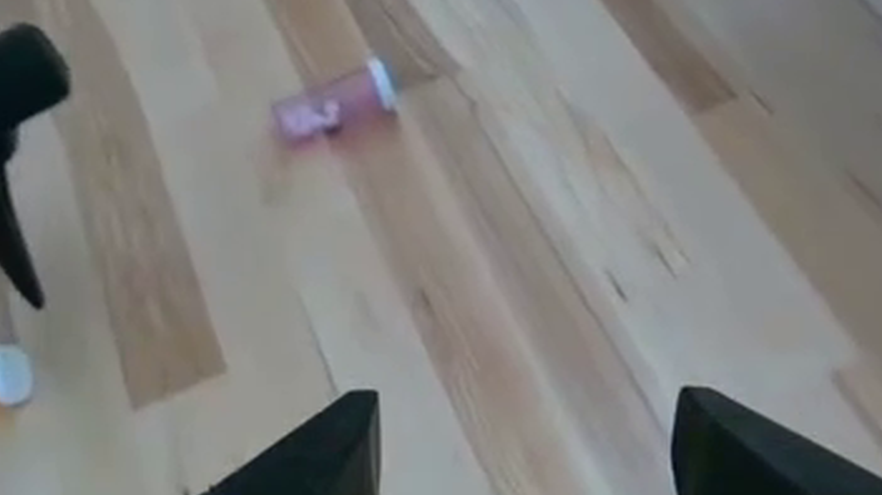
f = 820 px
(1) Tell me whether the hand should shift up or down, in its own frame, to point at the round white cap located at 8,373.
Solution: down
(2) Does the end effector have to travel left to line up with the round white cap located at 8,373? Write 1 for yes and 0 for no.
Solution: 1
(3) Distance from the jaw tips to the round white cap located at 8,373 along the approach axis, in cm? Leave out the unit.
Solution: 24.0
